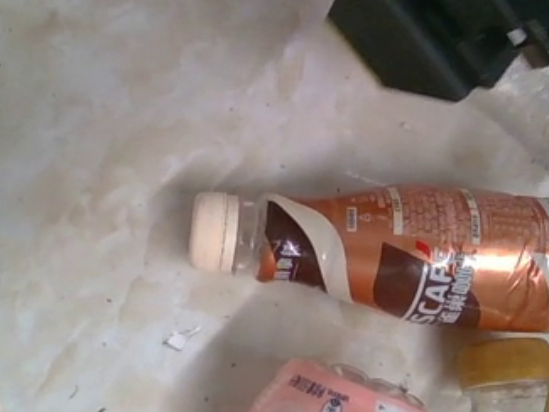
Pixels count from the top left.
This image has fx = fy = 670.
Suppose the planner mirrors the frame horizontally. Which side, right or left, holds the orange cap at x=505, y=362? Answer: Left.
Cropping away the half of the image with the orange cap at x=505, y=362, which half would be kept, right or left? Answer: Left.
